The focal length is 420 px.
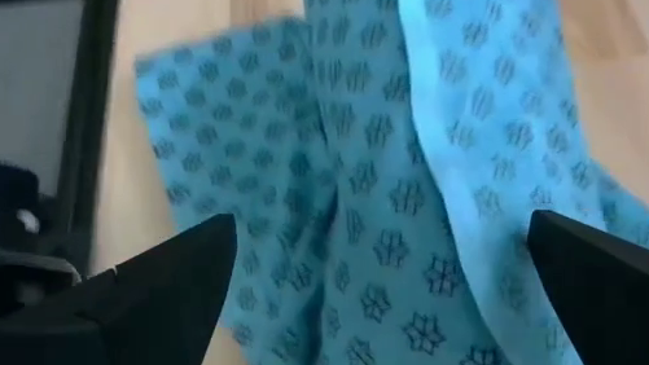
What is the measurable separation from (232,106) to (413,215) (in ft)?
0.40

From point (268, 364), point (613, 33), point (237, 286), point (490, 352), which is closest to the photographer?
point (490, 352)

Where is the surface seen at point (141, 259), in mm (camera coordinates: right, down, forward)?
(-33, 14, 81)

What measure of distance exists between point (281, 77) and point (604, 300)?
16.8 centimetres

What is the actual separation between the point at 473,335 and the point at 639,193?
0.13 metres

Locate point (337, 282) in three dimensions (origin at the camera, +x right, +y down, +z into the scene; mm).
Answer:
(4, 30, 129)

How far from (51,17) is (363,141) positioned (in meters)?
0.21

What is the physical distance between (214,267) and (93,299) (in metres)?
0.03

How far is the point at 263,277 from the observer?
0.17 metres

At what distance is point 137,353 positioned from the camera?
69mm

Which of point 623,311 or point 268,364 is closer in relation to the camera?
point 623,311

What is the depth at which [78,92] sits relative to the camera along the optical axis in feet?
0.73

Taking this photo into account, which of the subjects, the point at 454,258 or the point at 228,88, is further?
the point at 228,88

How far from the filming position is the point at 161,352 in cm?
7.6

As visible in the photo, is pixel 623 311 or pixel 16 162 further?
pixel 16 162

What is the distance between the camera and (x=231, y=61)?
211 millimetres

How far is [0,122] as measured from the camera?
0.730 ft

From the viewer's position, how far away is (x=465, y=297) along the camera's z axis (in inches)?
4.09

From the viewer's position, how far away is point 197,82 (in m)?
0.21

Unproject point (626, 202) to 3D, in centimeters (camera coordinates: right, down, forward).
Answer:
(11.3, 0.8, 14.8)

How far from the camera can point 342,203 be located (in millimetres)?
133

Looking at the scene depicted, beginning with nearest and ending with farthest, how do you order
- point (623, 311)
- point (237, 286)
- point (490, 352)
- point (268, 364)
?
point (623, 311) < point (490, 352) < point (268, 364) < point (237, 286)

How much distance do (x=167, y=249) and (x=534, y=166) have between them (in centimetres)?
10.2
